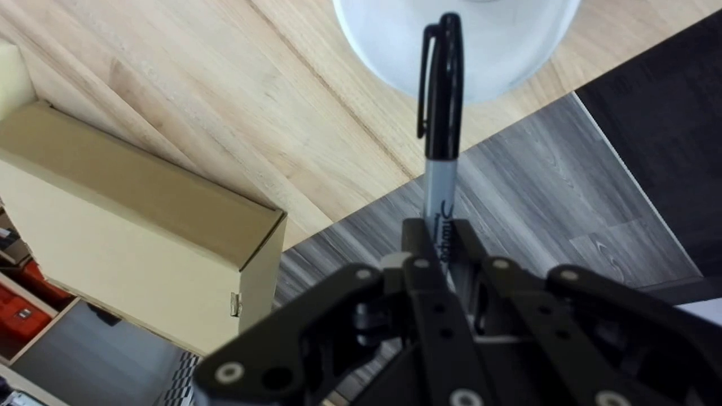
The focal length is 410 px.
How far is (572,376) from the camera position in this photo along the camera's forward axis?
0.075m

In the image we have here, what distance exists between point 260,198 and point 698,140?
3.797 feet

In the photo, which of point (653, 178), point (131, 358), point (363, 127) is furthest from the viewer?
point (131, 358)

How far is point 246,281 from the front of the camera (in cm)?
40.3

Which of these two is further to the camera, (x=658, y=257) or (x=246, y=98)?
(x=658, y=257)

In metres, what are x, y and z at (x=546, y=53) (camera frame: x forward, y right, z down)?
(0.146, 0.064, -0.053)

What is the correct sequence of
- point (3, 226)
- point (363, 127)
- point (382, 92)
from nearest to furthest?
point (382, 92) → point (363, 127) → point (3, 226)

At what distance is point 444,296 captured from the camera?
10.3cm

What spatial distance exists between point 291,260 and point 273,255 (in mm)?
1707

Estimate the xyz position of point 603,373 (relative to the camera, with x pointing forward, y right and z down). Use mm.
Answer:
(75, 43, 31)

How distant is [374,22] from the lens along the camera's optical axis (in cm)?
17.8

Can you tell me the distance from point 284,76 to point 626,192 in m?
1.223

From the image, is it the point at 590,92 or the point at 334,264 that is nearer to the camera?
the point at 590,92

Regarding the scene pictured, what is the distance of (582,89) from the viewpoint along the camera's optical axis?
1.077m

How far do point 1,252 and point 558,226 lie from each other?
8.424 ft

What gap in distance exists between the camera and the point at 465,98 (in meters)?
0.169

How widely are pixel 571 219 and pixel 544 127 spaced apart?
14.21 inches

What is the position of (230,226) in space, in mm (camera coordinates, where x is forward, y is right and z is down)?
(404, -130, 22)

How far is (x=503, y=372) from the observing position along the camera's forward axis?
0.283ft

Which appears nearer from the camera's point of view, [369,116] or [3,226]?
[369,116]

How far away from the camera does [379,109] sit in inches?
12.36

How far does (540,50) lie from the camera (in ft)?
0.489

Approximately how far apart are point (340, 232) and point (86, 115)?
1.423 metres
